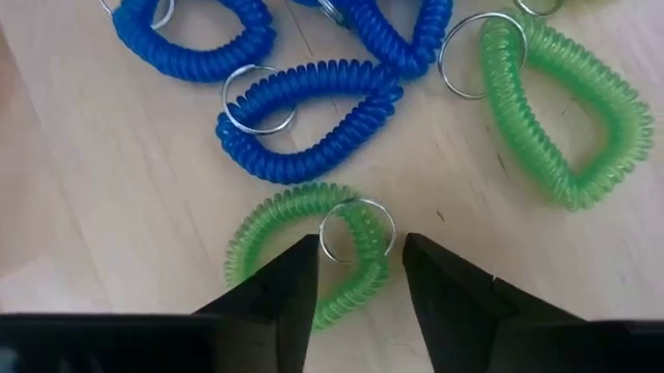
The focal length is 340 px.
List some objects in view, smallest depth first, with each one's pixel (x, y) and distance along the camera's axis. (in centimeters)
1. green spiral keychain: [509, 39]; 9.7 cm
2. blue spiral keychain: [412, 59]; 9.9 cm
3. green spiral keychain: [289, 206]; 10.8 cm
4. blue spiral keychain: [236, 131]; 10.9 cm
5. blue spiral keychain: [132, 20]; 11.2 cm

